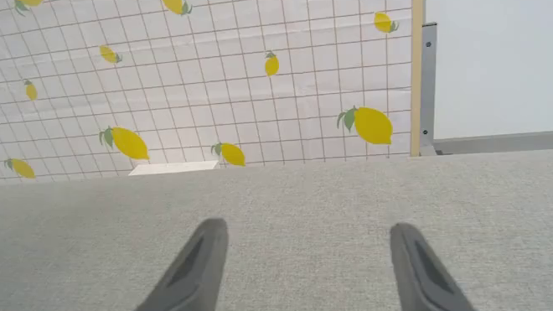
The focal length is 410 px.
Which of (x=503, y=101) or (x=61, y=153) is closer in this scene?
(x=503, y=101)

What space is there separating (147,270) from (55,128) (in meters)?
0.89

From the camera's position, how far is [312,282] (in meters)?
0.26

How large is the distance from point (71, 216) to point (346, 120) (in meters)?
0.63

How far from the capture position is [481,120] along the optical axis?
3.358ft

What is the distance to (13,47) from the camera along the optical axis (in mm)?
974

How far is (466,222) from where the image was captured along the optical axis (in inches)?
11.40

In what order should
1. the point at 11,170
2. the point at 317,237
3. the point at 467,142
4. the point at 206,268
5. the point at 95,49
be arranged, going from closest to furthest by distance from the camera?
the point at 206,268
the point at 317,237
the point at 95,49
the point at 467,142
the point at 11,170

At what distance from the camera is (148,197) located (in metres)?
0.41

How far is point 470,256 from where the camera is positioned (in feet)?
0.84

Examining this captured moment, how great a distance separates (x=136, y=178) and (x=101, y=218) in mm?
90

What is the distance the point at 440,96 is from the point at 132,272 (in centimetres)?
91.3

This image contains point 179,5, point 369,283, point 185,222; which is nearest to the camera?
point 369,283

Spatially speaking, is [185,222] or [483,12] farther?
[483,12]

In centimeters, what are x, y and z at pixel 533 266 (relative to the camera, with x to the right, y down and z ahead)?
(15.7, 6.7, 24.0)

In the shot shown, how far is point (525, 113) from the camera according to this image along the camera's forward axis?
996 millimetres

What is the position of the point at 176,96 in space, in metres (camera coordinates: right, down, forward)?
(-0.221, -0.130, 0.959)

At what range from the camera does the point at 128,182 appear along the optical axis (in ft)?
1.50

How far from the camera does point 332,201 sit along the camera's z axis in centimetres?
34.6

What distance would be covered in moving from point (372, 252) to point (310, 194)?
0.10m

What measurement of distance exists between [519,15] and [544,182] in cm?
74.1

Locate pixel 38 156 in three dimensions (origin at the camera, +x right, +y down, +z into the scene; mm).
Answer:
(-617, 4, 1103)

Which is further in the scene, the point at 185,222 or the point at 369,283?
the point at 185,222
